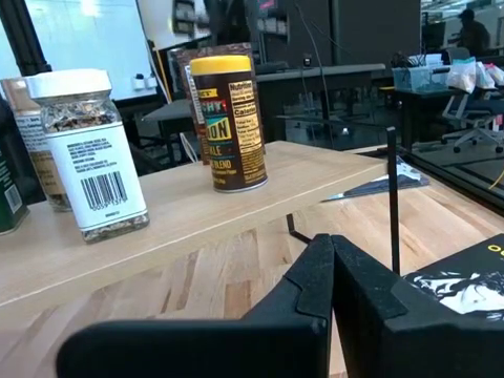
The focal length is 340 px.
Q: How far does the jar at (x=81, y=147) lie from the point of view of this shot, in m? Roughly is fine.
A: 0.22
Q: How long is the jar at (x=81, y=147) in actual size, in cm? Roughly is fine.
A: 11
